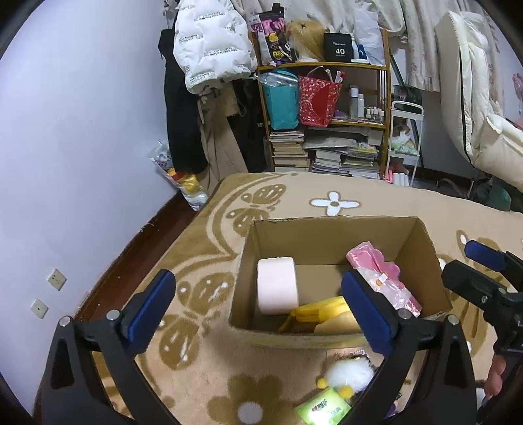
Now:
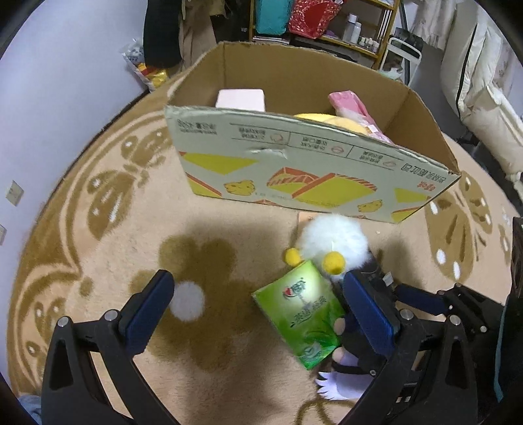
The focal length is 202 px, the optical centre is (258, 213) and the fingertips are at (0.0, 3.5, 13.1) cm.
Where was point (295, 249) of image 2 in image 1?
[323, 379]
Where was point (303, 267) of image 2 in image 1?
[327, 391]
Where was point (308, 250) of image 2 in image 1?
[331, 382]
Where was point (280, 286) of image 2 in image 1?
[310, 405]
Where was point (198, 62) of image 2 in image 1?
[241, 255]
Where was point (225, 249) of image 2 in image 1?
[275, 381]
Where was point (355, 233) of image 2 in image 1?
[362, 371]
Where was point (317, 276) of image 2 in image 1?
[336, 396]
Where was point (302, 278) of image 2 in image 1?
[325, 399]
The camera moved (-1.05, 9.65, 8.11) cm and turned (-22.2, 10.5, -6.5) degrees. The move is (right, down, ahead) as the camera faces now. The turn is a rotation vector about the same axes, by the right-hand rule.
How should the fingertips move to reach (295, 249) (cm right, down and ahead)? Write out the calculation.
In image 1: (323, 379)
Lens distortion: too large to triangulate
Estimated depth ≈ 16.7 cm
Right of the camera = (x − centre x) × depth ÷ focal length = (295 − 258) × 16.7 ÷ 202 = 3.1 cm
Down from the camera = (y − centre y) × depth ÷ focal length = (249 − 213) × 16.7 ÷ 202 = 3.0 cm
Offset = (right, down, depth) − fingertips = (3.1, 3.0, 16.7) − (0.0, 3.5, 13.1) = (3.1, -0.5, 3.6) cm
Is that point where the fingertips would close? no
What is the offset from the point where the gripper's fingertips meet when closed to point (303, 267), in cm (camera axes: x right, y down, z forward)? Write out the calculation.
In image 1: (327, 391)
Lens distortion: too large to triangulate
Estimated depth ≈ 14.7 cm
Right of the camera ≈ 3.4 cm
Down from the camera ≈ 4.1 cm
Offset = (right, down, depth) − fingertips = (3.4, 4.1, 14.7) − (0.0, 3.5, 13.1) = (3.4, 0.6, 1.6) cm
Is that point where the fingertips would close? maybe
